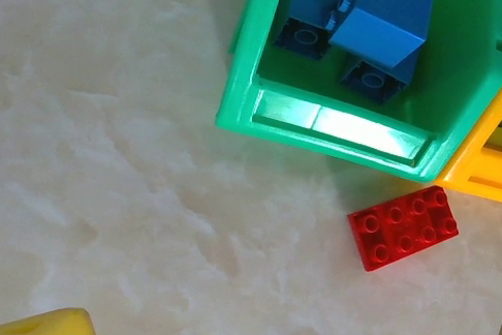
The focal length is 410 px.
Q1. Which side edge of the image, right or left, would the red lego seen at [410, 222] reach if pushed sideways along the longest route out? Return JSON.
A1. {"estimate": "left"}

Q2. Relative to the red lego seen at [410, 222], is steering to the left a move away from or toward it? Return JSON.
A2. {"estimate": "away from"}

